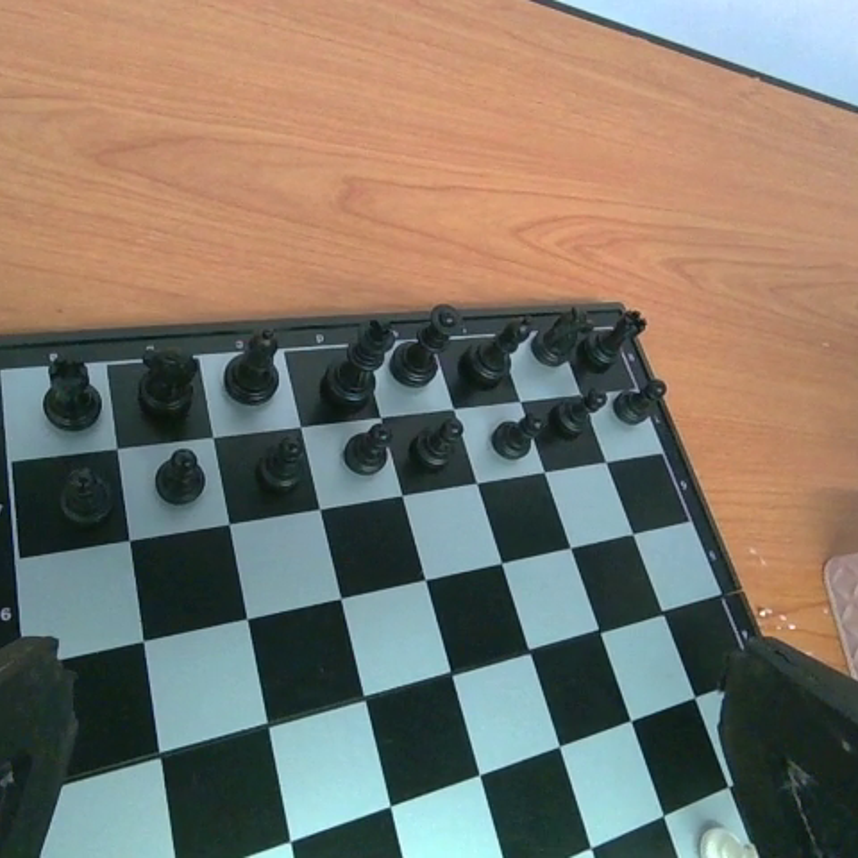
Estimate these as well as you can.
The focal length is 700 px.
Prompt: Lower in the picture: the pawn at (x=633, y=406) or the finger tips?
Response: the finger tips

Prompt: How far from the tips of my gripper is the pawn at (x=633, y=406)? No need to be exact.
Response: approx. 9 inches

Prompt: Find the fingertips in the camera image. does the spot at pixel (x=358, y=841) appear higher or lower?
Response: lower

